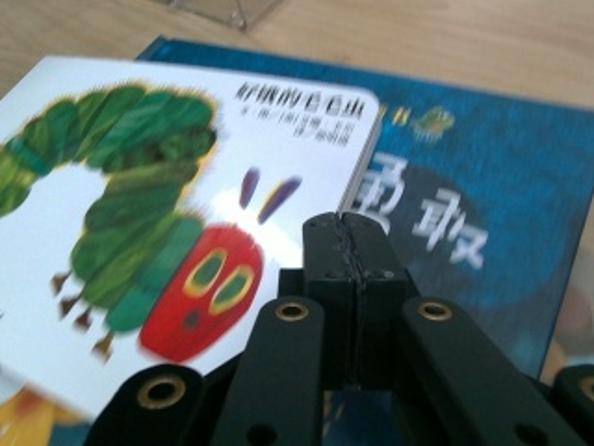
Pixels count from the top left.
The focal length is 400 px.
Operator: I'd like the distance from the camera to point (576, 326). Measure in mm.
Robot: Around 107 millimetres.
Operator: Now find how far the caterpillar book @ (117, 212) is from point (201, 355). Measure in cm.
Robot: My estimate is 6.1 centimetres.
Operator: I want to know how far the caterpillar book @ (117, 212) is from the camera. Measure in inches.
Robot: 5.4 inches or so.
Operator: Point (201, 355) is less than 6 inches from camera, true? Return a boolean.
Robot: True
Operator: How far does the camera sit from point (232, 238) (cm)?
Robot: It's roughly 12.2 centimetres from the lens.
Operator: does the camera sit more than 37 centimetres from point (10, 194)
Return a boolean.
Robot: False
